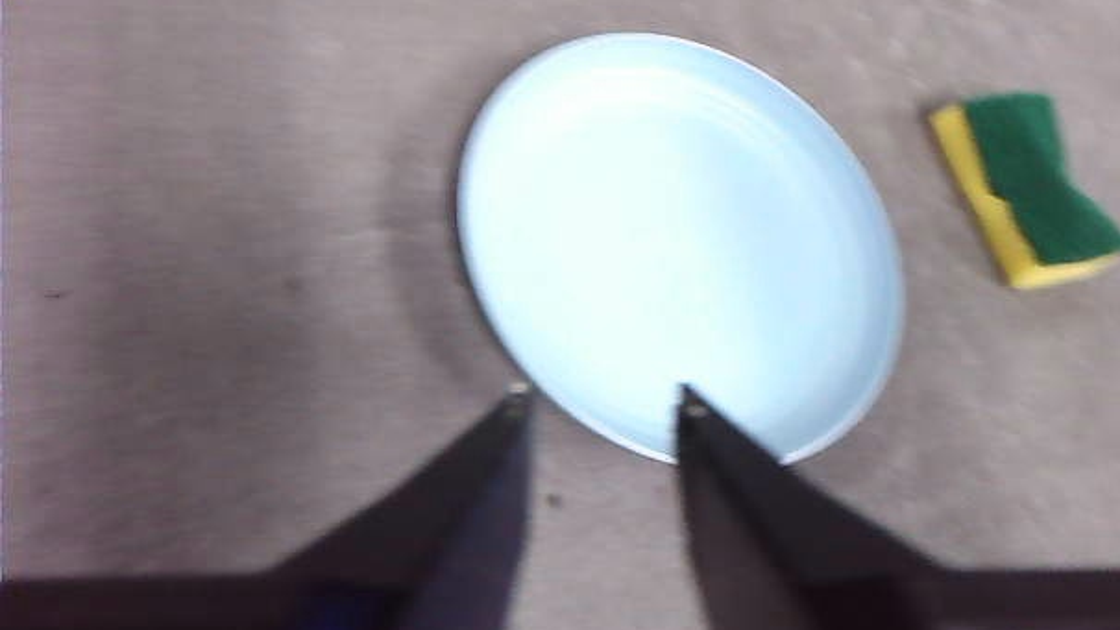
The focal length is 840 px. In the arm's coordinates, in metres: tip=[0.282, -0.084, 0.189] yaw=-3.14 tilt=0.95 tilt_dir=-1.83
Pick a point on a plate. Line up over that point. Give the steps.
Plate: pixel (671, 228)
Spot straight below the gripper: (425, 591)
Offset right in the picture ≈ 0.091 m
Offset up in the picture ≈ 0.154 m
Picture right, in the arm's axes = (cos(yaw), sin(yaw)) = (cos(-3.14), sin(-3.14)) = (-1.000, -0.002)
Picture up, in the arm's axes = (-sin(yaw), cos(yaw)) = (0.002, -1.000)
Move = offset right × picture right + offset up × picture up = 0.091 × (-1.000, -0.002) + 0.154 × (0.002, -1.000) = (-0.091, -0.154) m
Target = tip + move = (0.282, -0.084) + (-0.091, -0.154) = (0.191, -0.238) m
Length of the move = √((-0.091)² + (-0.154)²) = 0.179 m
Already lined up (within 0.02 m)? 0.179 ≥ 0.02, so no
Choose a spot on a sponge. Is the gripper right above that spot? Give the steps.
Sponge: pixel (1048, 237)
Spot straight below the gripper: (425, 591)
Offset right in the picture ≈ 0.285 m
Offset up in the picture ≈ 0.174 m
Picture right, in the arm's axes = (cos(yaw), sin(yaw)) = (cos(-3.14), sin(-3.14)) = (-1.000, -0.002)
Picture up, in the arm's axes = (-sin(yaw), cos(yaw)) = (0.002, -1.000)
Move = offset right × picture right + offset up × picture up = 0.285 × (-1.000, -0.002) + 0.174 × (0.002, -1.000) = (-0.285, -0.175) m
Target = tip + move = (0.282, -0.084) + (-0.285, -0.175) = (-0.003, -0.259) m
Length of the move = √((-0.285)² + (-0.175)²) = 0.334 m
Lined up (within 0.02 m)? 0.334 ≥ 0.02, so no
